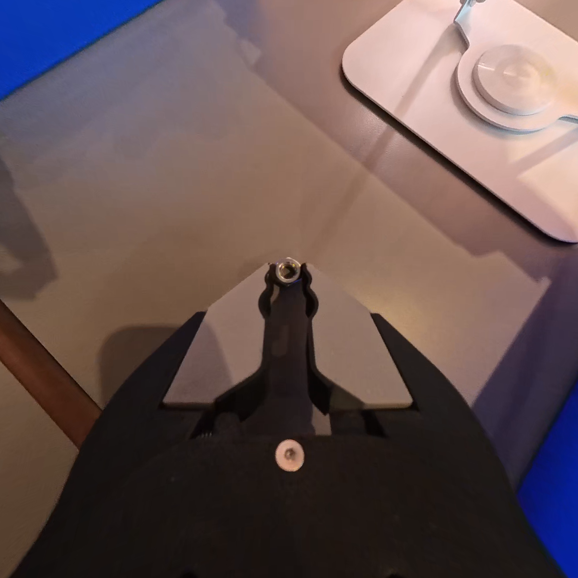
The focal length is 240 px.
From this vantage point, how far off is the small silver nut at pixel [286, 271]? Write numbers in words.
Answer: Fifteen centimetres
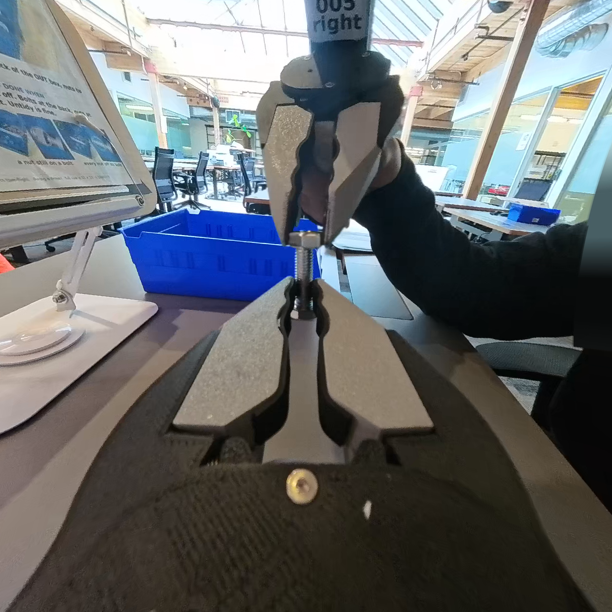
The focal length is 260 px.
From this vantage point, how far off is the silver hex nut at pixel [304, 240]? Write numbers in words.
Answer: Thirteen centimetres
